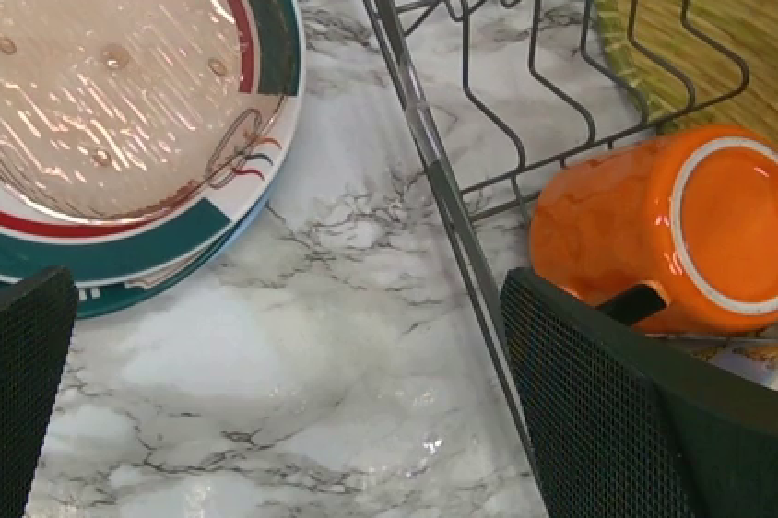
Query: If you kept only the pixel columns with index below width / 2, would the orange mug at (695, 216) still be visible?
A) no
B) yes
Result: A
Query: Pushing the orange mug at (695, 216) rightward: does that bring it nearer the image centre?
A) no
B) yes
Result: A
